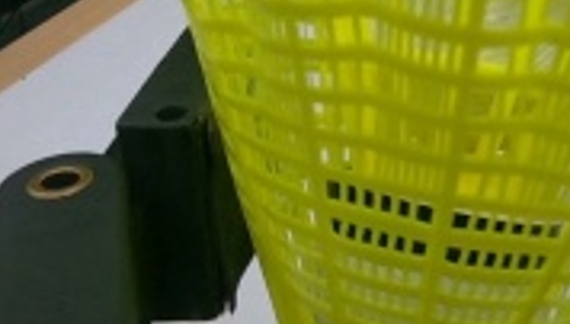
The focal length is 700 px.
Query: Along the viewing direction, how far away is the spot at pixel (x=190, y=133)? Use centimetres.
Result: 8.2 cm
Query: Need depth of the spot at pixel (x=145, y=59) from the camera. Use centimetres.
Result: 41.3 cm
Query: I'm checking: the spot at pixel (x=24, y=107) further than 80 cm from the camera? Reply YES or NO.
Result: NO
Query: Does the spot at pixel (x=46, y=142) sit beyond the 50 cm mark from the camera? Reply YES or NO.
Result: NO
